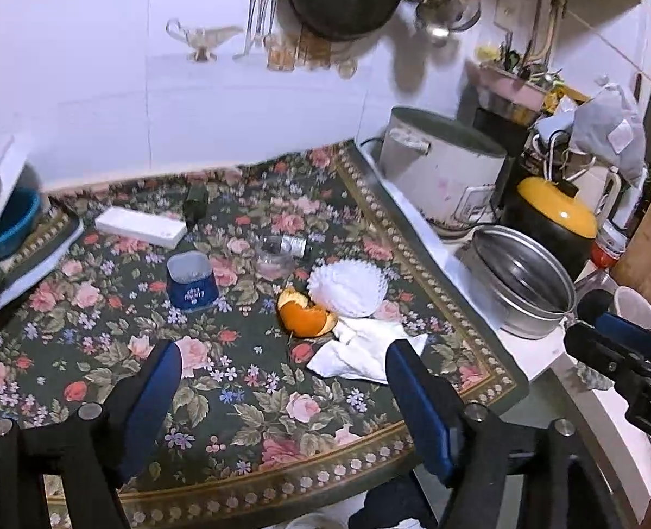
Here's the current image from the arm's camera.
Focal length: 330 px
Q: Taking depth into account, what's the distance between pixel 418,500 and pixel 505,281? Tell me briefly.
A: Going straight from pixel 418,500 to pixel 505,281 covers 83.7 centimetres.
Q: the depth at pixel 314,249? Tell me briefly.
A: The z-distance from the camera to pixel 314,249 is 51.9 centimetres.
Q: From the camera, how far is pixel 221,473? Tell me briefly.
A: The range from the camera to pixel 221,473 is 24.6 centimetres.
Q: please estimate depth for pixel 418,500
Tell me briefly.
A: Pixel 418,500 is at a depth of 84.8 centimetres.
